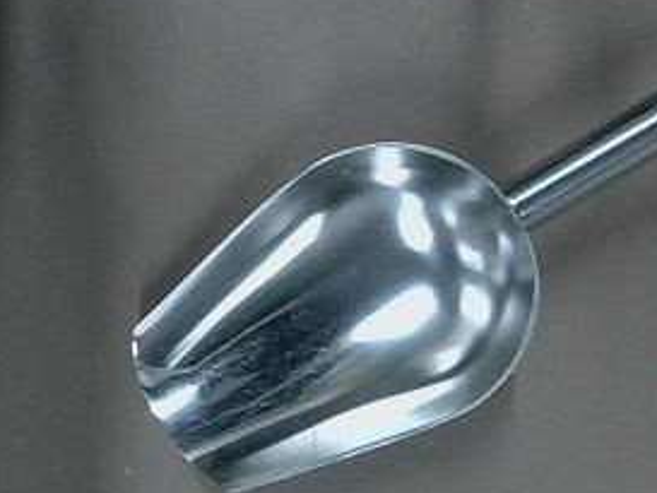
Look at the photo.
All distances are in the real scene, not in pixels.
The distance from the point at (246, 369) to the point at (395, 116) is 4 inches.
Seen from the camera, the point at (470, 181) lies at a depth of 15 inches.
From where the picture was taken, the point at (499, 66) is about 17 inches away.
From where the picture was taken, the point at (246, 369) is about 16 inches away.
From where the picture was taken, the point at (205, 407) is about 16 inches away.
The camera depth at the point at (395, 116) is 16 inches.
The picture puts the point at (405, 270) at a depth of 16 inches.
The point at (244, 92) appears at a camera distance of 16 inches.
